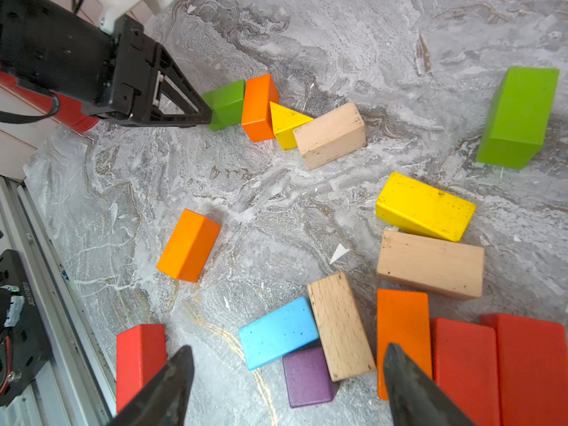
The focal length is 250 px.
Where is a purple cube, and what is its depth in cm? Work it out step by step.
Pixel: (307, 377)
Endpoints: (285, 378), (328, 370)
Size in the image = sqrt((328 - 285)^2 + (378 - 370)^2) = 44 px
Physical size ≈ 3.0 cm
Depth = focal length * physical size / size in the image = 250 * 3.0 / 44 = 17.0 cm
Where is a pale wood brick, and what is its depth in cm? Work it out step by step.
Pixel: (339, 326)
Endpoints: (319, 333), (360, 320)
Size in the image = sqrt((360 - 319)^2 + (333 - 320)^2) = 43 px
Physical size ≈ 2.9 cm
Depth = focal length * physical size / size in the image = 250 * 2.9 / 43 = 16.9 cm
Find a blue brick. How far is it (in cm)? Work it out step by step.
Pixel: (279, 332)
Endpoints: (242, 350), (313, 316)
Size in the image = sqrt((313 - 242)^2 + (350 - 316)^2) = 79 px
Physical size ≈ 5.8 cm
Depth = focal length * physical size / size in the image = 250 * 5.8 / 79 = 18.4 cm
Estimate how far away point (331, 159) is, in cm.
23.9
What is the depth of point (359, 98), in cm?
25.7
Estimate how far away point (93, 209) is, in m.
0.341
